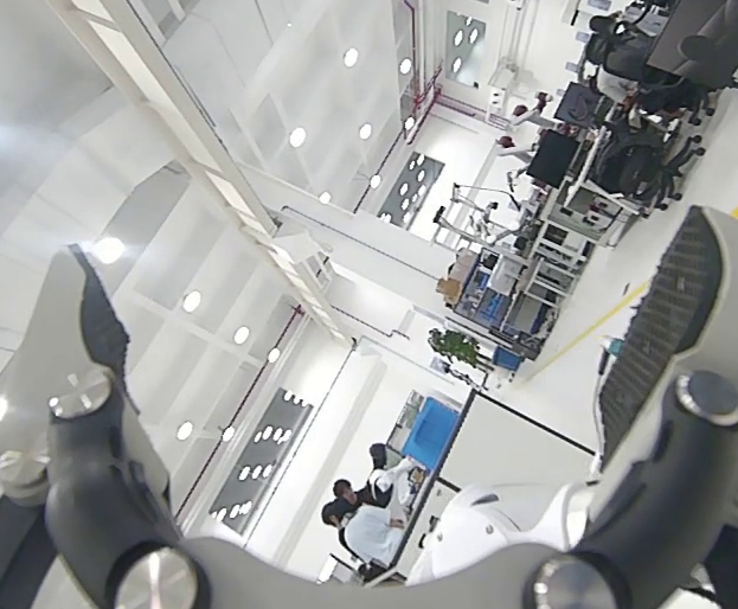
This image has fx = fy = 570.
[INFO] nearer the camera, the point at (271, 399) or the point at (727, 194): point at (727, 194)
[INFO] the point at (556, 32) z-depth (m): 6.38
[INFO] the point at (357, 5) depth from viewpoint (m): 6.30
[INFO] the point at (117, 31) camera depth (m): 3.51
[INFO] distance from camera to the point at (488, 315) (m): 6.06
